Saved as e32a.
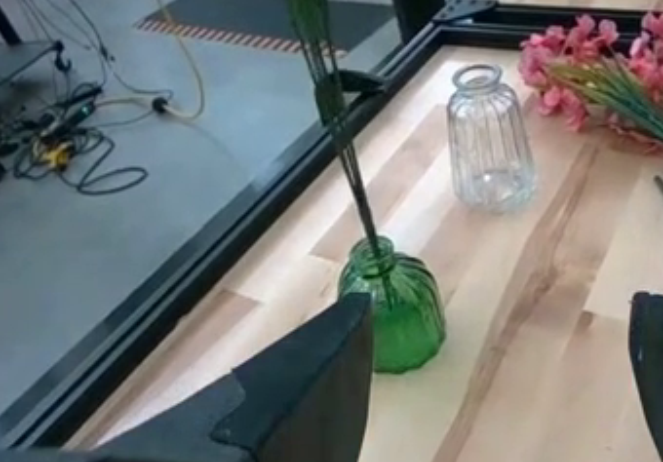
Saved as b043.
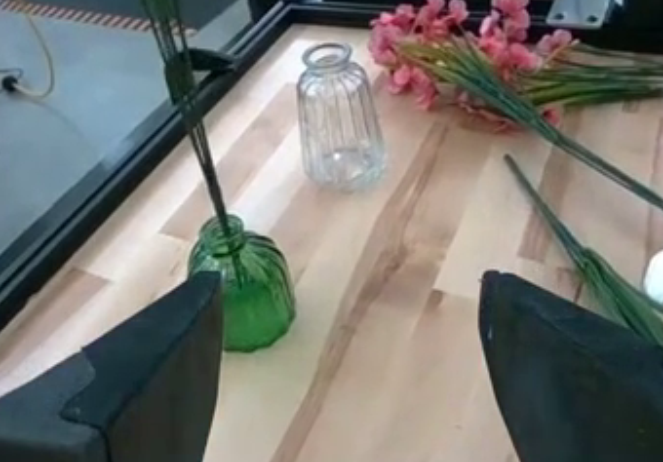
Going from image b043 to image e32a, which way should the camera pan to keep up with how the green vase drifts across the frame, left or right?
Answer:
right
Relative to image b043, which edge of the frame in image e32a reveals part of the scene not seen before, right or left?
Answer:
left
